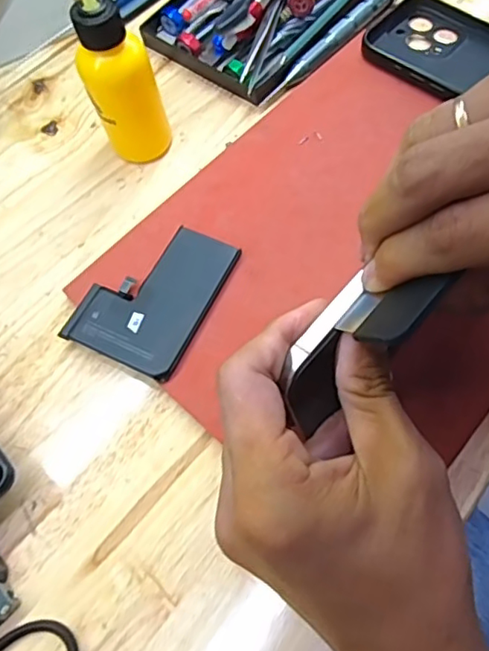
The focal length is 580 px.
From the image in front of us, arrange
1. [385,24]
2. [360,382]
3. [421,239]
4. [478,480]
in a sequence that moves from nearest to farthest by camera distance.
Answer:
[421,239] < [360,382] < [478,480] < [385,24]

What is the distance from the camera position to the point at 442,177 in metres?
0.157

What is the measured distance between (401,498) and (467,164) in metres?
0.104

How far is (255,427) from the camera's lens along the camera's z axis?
0.598 ft

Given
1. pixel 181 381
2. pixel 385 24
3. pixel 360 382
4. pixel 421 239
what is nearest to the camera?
pixel 421 239

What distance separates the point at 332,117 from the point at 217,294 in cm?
13.1

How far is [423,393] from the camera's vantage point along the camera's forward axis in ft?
0.856

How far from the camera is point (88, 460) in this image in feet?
0.900

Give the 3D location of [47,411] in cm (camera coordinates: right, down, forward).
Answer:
(-9.1, 3.9, 28.6)

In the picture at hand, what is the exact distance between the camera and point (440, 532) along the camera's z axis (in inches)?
7.17

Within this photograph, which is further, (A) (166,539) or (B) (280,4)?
(B) (280,4)

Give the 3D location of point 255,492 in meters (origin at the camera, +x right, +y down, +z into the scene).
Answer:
(0.004, 0.048, 0.176)

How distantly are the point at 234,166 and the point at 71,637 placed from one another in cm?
23.1

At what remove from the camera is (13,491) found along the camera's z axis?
0.273 m

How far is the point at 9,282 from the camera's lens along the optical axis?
314 millimetres

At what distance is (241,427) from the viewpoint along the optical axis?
183 mm

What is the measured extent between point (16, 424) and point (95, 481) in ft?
0.158

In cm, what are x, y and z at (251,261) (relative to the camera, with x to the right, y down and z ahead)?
(0.4, -3.3, 29.4)

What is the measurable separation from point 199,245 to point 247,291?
0.036 m

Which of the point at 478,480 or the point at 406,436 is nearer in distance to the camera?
the point at 406,436

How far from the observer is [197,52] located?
0.355 m

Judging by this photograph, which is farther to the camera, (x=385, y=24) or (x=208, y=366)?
(x=385, y=24)

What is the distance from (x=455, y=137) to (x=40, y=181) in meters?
0.259
